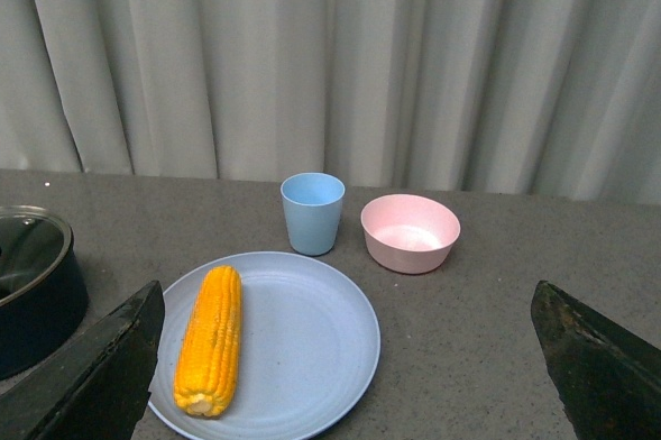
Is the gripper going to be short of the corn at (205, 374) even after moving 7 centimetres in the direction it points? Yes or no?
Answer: Yes.
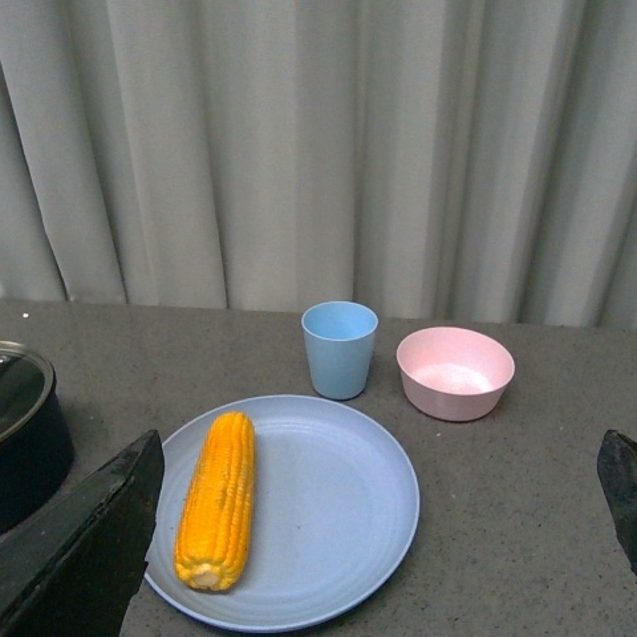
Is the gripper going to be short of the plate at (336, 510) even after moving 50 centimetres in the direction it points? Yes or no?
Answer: No.
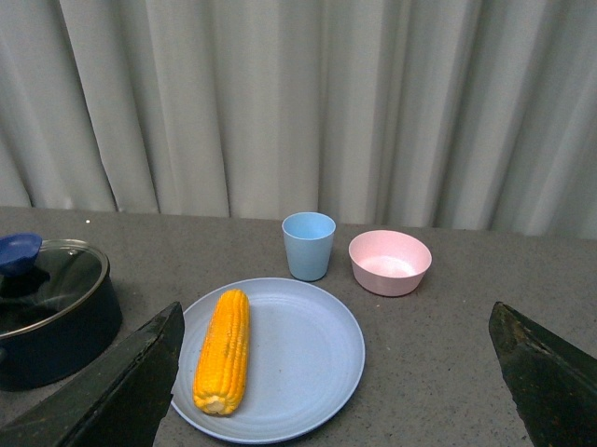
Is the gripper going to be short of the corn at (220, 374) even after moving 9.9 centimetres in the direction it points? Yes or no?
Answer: Yes.
